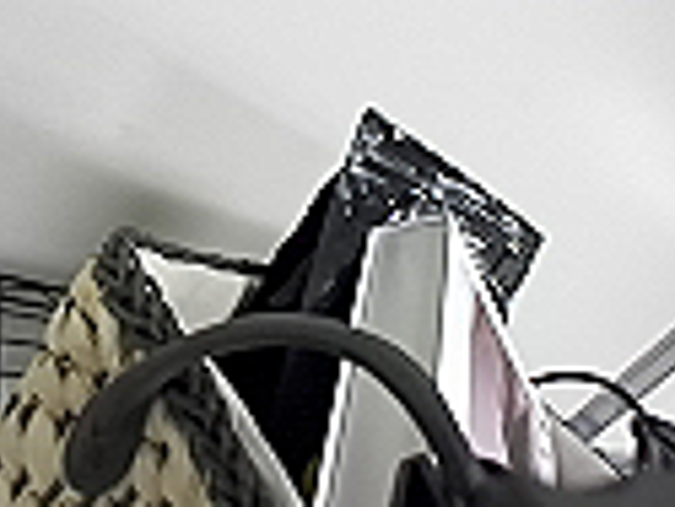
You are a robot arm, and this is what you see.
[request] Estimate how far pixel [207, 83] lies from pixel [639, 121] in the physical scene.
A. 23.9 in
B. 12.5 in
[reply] A
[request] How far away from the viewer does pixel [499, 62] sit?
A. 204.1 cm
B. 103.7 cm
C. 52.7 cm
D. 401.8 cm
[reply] C
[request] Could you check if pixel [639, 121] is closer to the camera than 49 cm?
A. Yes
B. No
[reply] B
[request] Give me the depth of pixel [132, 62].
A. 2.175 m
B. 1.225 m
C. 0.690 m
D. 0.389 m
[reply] D
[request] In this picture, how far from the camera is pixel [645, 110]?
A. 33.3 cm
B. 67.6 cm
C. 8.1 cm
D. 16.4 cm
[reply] B
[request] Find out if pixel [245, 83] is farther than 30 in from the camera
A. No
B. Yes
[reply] A
